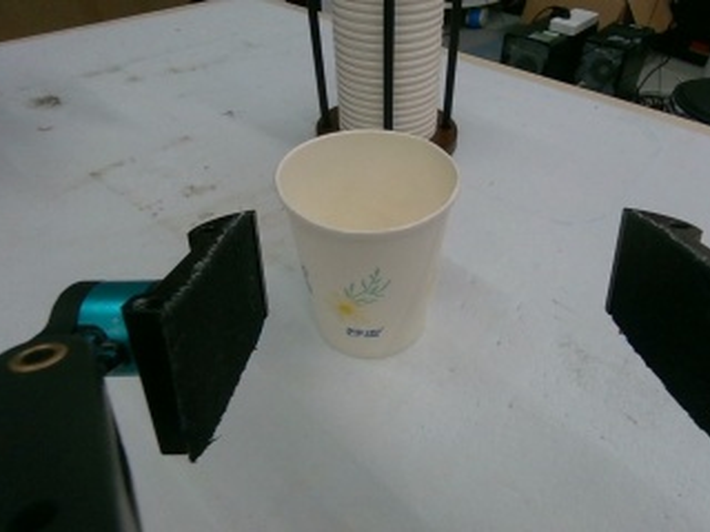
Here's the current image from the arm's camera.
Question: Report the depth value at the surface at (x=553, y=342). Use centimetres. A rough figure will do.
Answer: 22 centimetres

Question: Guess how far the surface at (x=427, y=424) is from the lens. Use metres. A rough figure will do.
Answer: 0.19 metres

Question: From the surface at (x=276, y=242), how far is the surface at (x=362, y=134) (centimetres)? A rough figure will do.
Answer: 10 centimetres

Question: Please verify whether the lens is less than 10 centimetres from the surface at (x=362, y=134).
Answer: no

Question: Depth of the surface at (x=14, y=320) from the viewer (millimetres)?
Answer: 243 millimetres

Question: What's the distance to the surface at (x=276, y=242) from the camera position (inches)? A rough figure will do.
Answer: 11 inches

